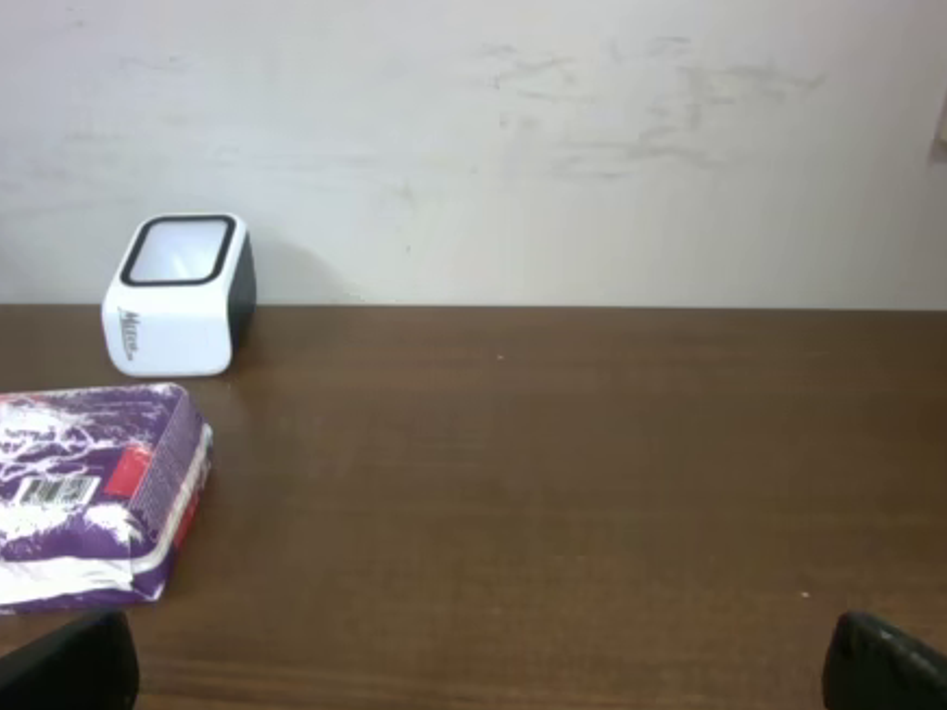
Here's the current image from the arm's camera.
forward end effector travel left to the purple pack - 17.5 centimeters.
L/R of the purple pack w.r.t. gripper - Left.
